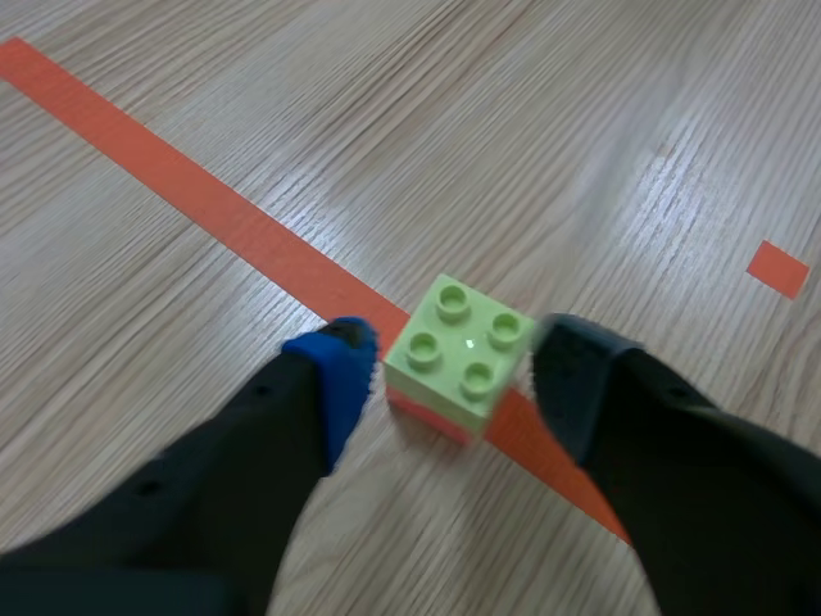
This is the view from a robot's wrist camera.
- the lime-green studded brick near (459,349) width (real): 0.032 m
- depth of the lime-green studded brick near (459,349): 0.137 m
